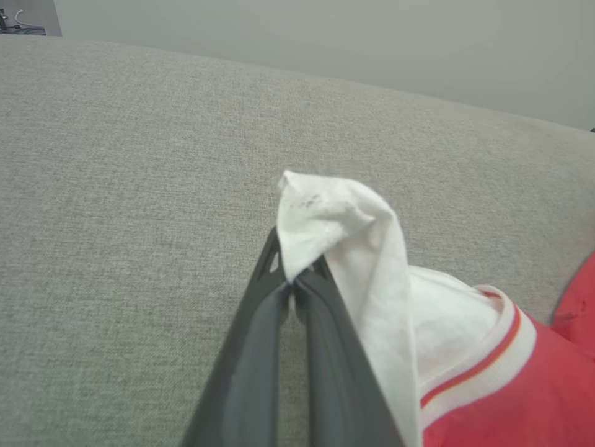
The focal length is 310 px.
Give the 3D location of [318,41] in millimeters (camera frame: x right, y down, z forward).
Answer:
(38, -321, 524)

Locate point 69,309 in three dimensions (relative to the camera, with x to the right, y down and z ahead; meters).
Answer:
(-0.093, 0.035, 0.118)

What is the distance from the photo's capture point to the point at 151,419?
0.105 metres

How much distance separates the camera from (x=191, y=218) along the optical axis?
158mm

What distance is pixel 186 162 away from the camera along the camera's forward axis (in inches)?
7.22

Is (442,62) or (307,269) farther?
(442,62)

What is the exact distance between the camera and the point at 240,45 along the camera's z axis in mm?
518

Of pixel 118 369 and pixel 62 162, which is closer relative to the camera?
pixel 118 369

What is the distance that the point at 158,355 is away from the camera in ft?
0.382

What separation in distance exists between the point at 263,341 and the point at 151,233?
0.109 metres

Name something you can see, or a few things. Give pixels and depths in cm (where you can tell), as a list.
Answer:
- pale wall (379, 36): 52.5 cm
- white sleeve (354, 249)

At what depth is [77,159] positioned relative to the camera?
0.166m

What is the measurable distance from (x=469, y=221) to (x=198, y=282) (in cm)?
17.8

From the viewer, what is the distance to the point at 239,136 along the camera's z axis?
0.695 ft

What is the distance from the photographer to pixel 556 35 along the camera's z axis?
540 millimetres

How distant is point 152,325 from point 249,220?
2.76 inches

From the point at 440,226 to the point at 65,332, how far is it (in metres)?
0.207

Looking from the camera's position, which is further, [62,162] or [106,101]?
[106,101]
